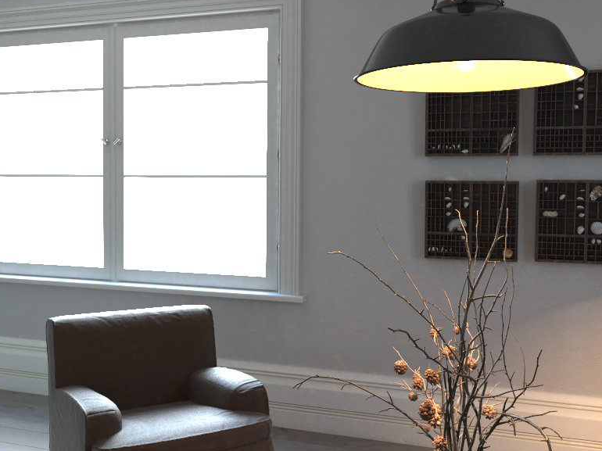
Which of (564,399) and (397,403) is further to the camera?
(397,403)

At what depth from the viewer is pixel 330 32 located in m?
3.88

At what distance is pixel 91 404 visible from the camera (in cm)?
271

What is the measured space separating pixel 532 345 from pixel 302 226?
1379 millimetres

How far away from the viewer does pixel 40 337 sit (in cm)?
459

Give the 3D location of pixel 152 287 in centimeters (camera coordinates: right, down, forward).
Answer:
(-92, 38, 424)

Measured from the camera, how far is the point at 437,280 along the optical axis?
3.78 meters

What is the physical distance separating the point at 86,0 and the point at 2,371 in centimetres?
254

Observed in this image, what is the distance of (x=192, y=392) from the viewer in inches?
131

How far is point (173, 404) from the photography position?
10.7 ft

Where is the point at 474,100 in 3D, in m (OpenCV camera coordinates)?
(0.90, -0.65, 3.65)

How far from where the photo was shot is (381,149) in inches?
151

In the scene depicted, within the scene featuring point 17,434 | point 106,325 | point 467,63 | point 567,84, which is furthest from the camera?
point 17,434

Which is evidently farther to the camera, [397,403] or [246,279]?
[246,279]

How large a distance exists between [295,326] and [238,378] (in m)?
0.98

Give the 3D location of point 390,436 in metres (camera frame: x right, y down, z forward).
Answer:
(0.49, 1.16, 3.87)

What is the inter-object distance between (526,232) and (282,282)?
53.6 inches

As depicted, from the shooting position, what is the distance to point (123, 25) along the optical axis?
4331 mm

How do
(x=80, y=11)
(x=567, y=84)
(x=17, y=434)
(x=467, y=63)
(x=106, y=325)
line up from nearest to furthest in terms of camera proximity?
1. (x=467, y=63)
2. (x=106, y=325)
3. (x=567, y=84)
4. (x=17, y=434)
5. (x=80, y=11)

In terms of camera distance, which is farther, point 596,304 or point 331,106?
point 331,106

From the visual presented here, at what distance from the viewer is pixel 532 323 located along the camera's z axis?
365 cm

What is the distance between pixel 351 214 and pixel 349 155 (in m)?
0.33

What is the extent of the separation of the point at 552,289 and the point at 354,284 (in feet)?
3.38
